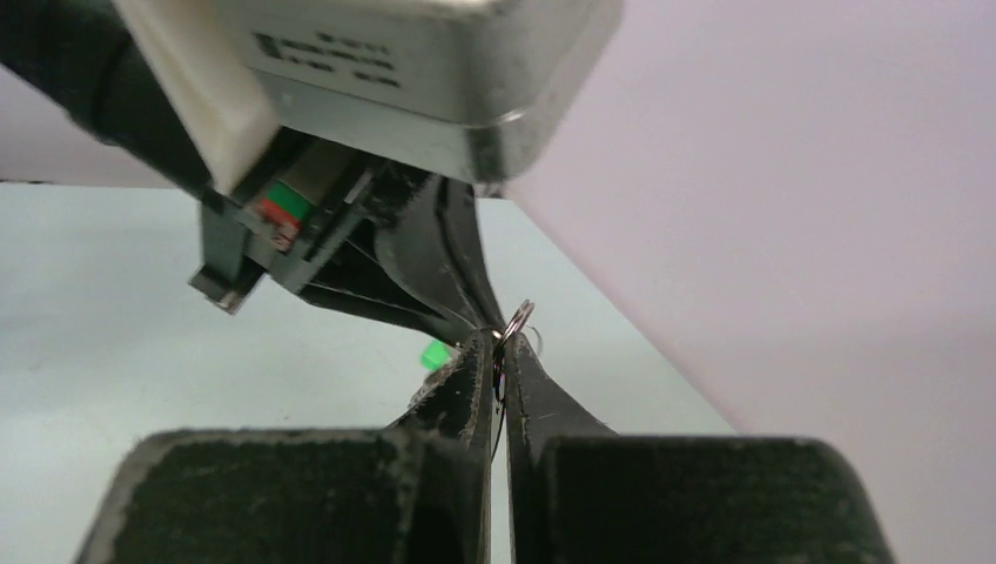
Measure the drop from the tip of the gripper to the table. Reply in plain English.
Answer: The tool tip's height over the table is 27.9 cm.
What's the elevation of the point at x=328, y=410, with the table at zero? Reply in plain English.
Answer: The point at x=328, y=410 is 0.0 cm above the table.
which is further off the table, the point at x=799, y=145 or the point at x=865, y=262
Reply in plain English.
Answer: The one that's higher is the point at x=799, y=145.
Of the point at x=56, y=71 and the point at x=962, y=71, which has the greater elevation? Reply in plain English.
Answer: The one that's higher is the point at x=962, y=71.
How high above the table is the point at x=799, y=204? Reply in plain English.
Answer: Measured up from the table, the point at x=799, y=204 is at 26.3 cm.
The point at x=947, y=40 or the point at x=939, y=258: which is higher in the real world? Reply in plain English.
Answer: The one that's higher is the point at x=947, y=40.
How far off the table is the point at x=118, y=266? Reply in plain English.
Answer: The point at x=118, y=266 is 0.0 cm above the table.
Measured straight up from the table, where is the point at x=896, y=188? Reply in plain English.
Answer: Relative to the table, the height of the point at x=896, y=188 is 32.7 cm.
